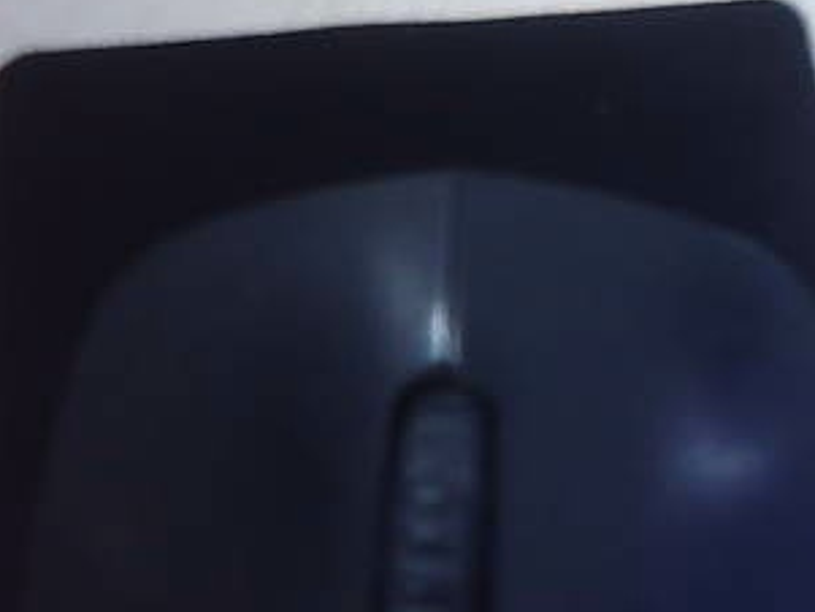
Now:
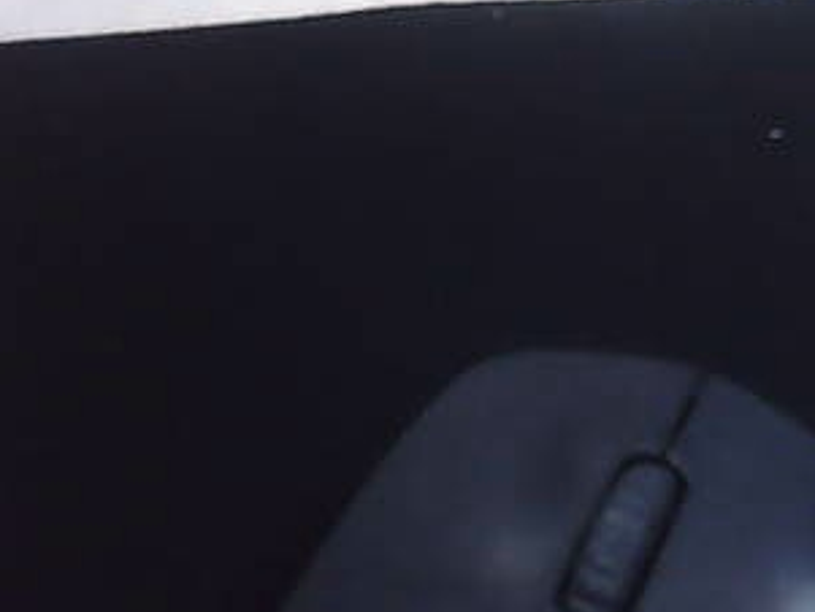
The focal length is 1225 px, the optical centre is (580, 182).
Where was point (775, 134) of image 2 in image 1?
[595, 109]
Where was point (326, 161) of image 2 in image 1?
[301, 133]
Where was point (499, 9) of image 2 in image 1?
[413, 27]
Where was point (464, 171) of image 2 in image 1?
[397, 139]
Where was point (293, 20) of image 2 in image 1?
[267, 34]
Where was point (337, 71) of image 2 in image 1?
[302, 71]
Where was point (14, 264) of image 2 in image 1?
[84, 206]
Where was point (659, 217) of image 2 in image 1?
[528, 167]
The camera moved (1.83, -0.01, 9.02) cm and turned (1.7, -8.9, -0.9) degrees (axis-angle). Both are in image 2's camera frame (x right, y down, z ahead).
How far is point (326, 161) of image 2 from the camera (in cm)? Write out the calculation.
In image 1: (301, 133)
Lens distortion: small
Corrected for the turn = (301, 133) rotated by (-1.7, 8.9, 0.9) degrees = (496, 167)
Parallax in x = 496 − 326 = 170 px
Pixels from centre = 496 − 580 = -84 px
Depth = (focal length × move right − pixels from centre × move ahead) ÷ parallax = (1225 × 1.83 − (-84) × 9.02) ÷ 170 = (2241.75 − (-757.68)) ÷ 170 = 2999.43 ÷ 170 = 17.6 cm
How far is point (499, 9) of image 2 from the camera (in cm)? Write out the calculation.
In image 1: (413, 27)
Lens distortion: small
Corrected for the turn = (413, 27) rotated by (-1.7, 8.9, 0.9) degrees = (607, 64)
Parallax in x = 607 − 499 = 108 px
Pixels from centre = 607 − 580 = 27 px
Depth = (focal length × move right − pixels from centre × move ahead) ÷ parallax = (1225 × 1.83 − 27 × 9.02) ÷ 108 = (2241.75 − 243.54) ÷ 108 = 1998.21 ÷ 108 = 18.5 cm
